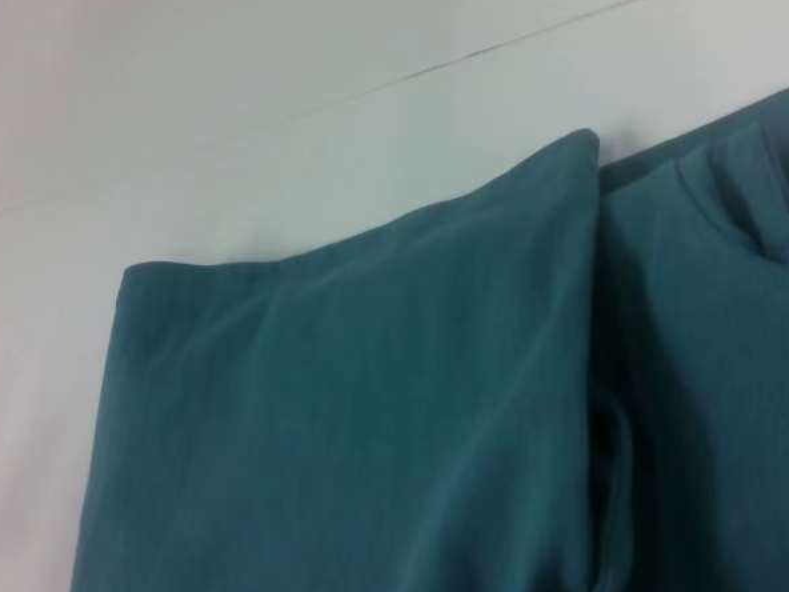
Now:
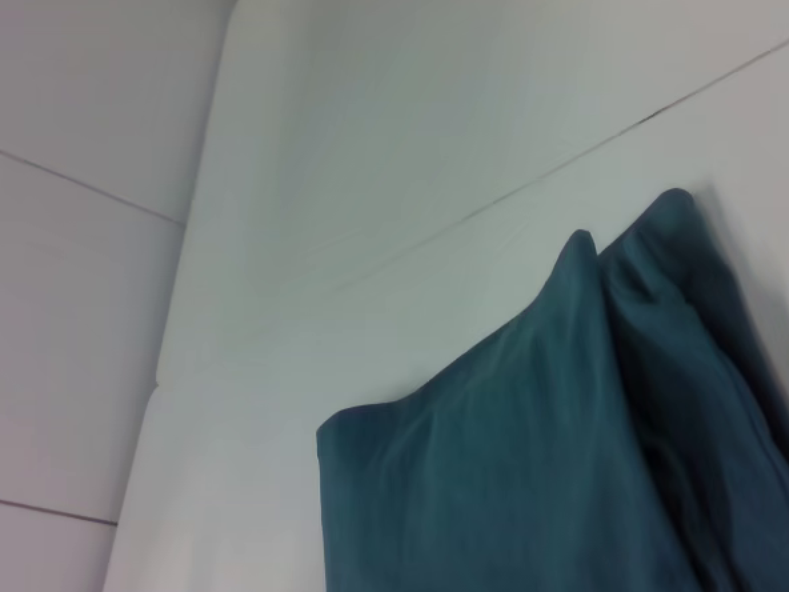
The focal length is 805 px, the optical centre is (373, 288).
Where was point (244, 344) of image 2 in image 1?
[21, 211]
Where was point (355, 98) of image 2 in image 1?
out of view
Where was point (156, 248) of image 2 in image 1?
out of view
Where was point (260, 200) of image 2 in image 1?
[78, 23]
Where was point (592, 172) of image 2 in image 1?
[657, 24]
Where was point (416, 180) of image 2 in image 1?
[337, 15]
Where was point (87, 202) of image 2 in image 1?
out of view
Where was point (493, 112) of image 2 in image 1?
out of view
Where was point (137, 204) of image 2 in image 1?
out of view
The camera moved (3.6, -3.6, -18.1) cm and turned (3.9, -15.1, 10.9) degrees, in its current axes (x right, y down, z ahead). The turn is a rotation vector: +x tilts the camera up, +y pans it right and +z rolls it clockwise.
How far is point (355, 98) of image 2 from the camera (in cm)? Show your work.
Match in image 1: out of view, so can't triangulate
Estimated depth ~ 74.0 cm
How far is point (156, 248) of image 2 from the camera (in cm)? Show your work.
Match in image 1: out of view, so can't triangulate
Estimated depth ~ 103.8 cm
